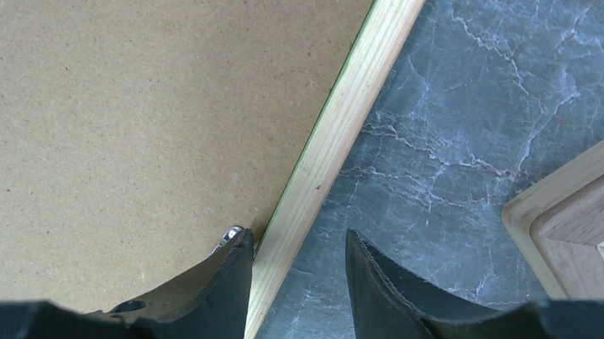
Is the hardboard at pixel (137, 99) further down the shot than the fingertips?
No.
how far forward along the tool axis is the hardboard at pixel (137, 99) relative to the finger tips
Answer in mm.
That'd be 36 millimetres.
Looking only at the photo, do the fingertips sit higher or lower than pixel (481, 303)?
In the photo, the fingertips appear higher than pixel (481, 303).
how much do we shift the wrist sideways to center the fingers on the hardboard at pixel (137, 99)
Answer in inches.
Something like 2.5 inches left.
